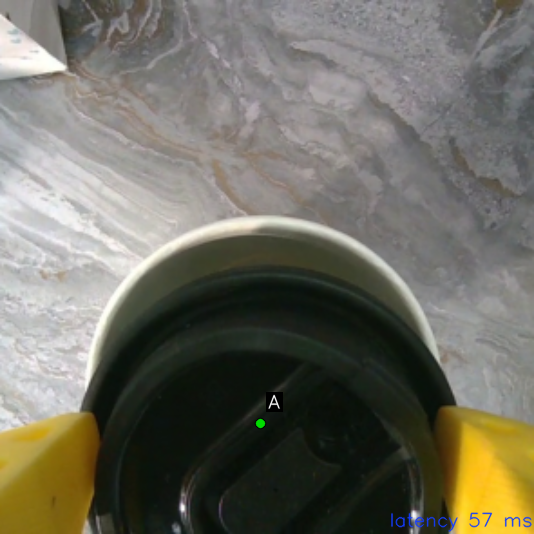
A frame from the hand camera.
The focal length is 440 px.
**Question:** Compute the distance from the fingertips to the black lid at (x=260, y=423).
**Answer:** 1.2 cm.

